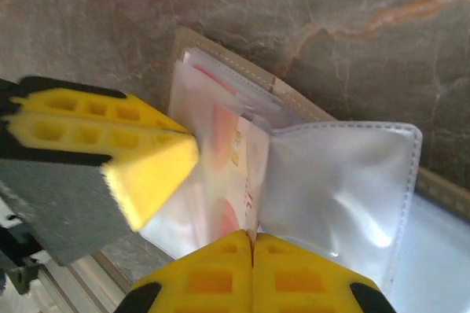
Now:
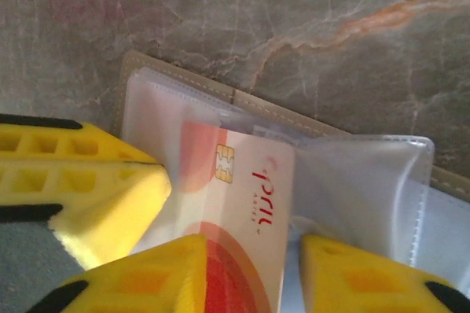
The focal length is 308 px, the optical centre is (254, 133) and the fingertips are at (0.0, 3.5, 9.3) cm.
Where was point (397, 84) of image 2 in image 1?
[423, 69]
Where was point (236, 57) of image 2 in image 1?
[274, 40]
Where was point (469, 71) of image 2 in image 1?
out of view
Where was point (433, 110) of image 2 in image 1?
[454, 93]
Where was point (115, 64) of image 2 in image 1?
[158, 42]
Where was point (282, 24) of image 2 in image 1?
[320, 11]
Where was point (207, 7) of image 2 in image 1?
out of view
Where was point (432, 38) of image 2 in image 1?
[459, 28]
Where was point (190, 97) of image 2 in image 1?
[226, 77]
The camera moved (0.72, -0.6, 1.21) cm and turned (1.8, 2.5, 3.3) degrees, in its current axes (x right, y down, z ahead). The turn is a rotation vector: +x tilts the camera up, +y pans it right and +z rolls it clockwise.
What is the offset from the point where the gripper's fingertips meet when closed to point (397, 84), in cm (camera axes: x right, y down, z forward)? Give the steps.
Same point in image 1: (423, 69)
Lens distortion: small
Without the rotation = (423, 69) rotated by (-1.8, -2.5, -3.3) degrees = (401, 71)
Disparity in y = 71 - 84 = -13 px
Pixels from centre = 71 - 133 = -62 px
Depth = (focal length · move down - pixels from centre · move ahead) / disparity = (308 · (-0.6) - (-62) · 1.21) / (-13) = (-184.8 - (-75.02)) / (-13) = -109.78 / (-13) = 8.4 cm
Right of the camera = (x - centre x) · depth / focal length = (397 - 254) · 8.4 / 308 = 3.9 cm
Down from the camera = (y - centre y) · depth / focal length = (84 - 133) · 8.4 / 308 = -1.3 cm
Offset = (right, down, depth) - fingertips = (3.9, -1.3, 8.4) - (0.0, 3.5, 9.3) = (3.9, -4.8, -0.9) cm
Would the fingertips close on that exact spot? no
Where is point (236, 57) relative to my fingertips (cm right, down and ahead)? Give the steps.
Same point in image 1: (274, 40)
Lens distortion: small
Without the rotation = (274, 40) rotated by (-1.8, -2.5, -3.3) degrees = (255, 50)
Disparity in x = 255 - 236 = 19 px
Pixels from centre = 255 - 254 = 1 px
Depth = (focal length · move right - pixels from centre · move ahead) / disparity = (308 · 0.72 - 1 · 1.21) / 19 = (221.76 - 1.21) / 19 = 220.55 / 19 = 11.6 cm
Right of the camera = (x - centre x) · depth / focal length = (236 - 254) · 11.6 / 308 = -0.7 cm
Down from the camera = (y - centre y) · depth / focal length = (57 - 133) · 11.6 / 308 = -2.9 cm
Offset = (right, down, depth) - fingertips = (-0.7, -2.9, 11.6) - (0.0, 3.5, 9.3) = (-0.7, -6.4, 2.3) cm
Would the fingertips close on that exact spot? no
